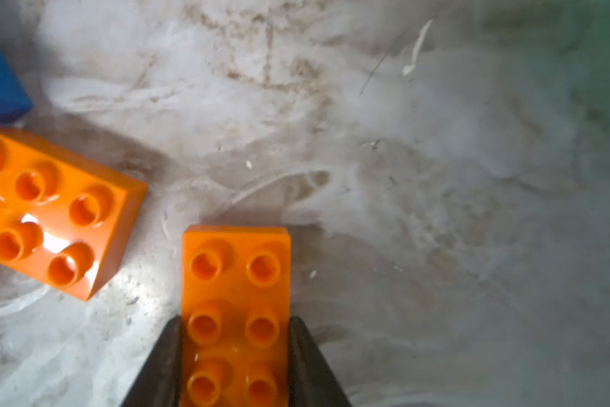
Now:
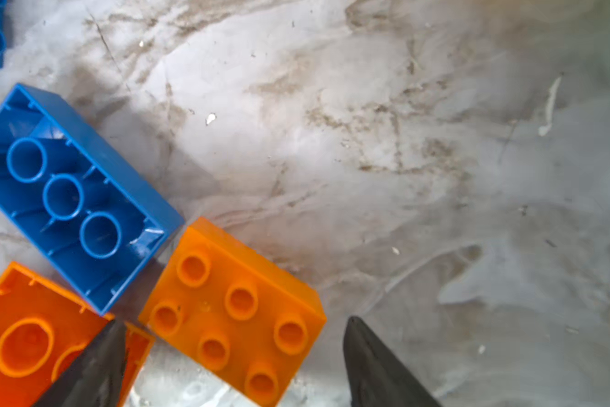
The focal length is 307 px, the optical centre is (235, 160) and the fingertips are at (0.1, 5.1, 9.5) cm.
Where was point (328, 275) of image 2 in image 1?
[179, 178]
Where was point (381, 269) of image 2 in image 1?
[232, 180]
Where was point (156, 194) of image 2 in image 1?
[2, 61]
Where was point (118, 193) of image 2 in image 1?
out of view
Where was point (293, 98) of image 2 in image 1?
out of view
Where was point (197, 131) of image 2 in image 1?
[69, 5]
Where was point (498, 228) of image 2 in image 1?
[349, 158]
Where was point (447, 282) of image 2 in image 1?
[292, 203]
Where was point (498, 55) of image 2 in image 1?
out of view
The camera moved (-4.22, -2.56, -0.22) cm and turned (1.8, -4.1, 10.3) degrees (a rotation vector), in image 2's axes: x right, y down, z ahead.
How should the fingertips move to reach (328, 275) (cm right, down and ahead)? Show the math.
In image 1: (179, 178)
Lens distortion: small
With the camera's turn undone = (179, 178) rotated by (-1.8, 4.1, -10.3) degrees = (206, 195)
Shift in x = 206 - 328 = -122 px
Pixels from centre = 206 - 235 = -29 px
Depth = (focal length · move right - pixels from centre · move ahead) / shift = (307 · (-4.22) - (-29) · (-0.22)) / (-122) = (-1295.54 - 6.38) / (-122) = -1301.92 / (-122) = 10.7 cm
Right of the camera ≈ 3.3 cm
Down from the camera ≈ 3.7 cm
From the fingertips = (right, down, depth) - fingertips = (3.3, 3.7, 10.7) - (0.1, 5.1, 9.5) = (3.2, -1.4, 1.2) cm
Between the fingers? no
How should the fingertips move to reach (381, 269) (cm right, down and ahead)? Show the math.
In image 1: (232, 180)
Lens distortion: small
With the camera's turn undone = (232, 180) rotated by (-1.8, 4.1, -10.3) degrees = (258, 188)
Shift in x = 258 - 381 = -123 px
Pixels from centre = 258 - 235 = 23 px
Depth = (focal length · move right - pixels from centre · move ahead) / shift = (307 · (-4.22) - 23 · (-0.22)) / (-123) = (-1295.54 - (-5.06)) / (-123) = -1290.48 / (-123) = 10.5 cm
Right of the camera ≈ 5.0 cm
Down from the camera ≈ 3.5 cm
From the fingertips = (right, down, depth) - fingertips = (5.0, 3.5, 10.5) - (0.1, 5.1, 9.5) = (4.9, -1.6, 1.0) cm
Between the fingers? no
